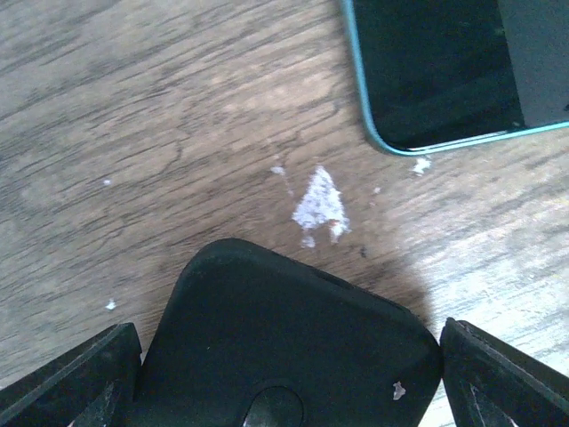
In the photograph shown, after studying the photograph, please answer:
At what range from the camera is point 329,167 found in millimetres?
97

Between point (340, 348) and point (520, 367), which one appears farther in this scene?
point (340, 348)

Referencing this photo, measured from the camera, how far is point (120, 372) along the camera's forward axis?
8.7 cm

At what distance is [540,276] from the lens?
10.1 centimetres

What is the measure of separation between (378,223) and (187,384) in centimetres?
6.6

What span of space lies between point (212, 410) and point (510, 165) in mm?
104

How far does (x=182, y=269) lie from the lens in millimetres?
99

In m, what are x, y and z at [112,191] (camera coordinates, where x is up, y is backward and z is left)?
(0.007, -0.096, 0.049)

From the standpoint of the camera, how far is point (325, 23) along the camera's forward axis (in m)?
0.093

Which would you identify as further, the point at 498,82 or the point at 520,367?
the point at 498,82

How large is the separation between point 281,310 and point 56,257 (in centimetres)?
6.6

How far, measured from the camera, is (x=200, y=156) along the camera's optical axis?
0.096 metres

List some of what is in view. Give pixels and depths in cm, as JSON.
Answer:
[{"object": "black phone case", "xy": [284, 347], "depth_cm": 8.6}]

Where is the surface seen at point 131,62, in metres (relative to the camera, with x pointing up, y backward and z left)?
(0.041, -0.093, 0.042)

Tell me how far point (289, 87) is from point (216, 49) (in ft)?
0.072

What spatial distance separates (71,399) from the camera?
0.232ft

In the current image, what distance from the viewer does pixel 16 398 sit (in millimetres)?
60
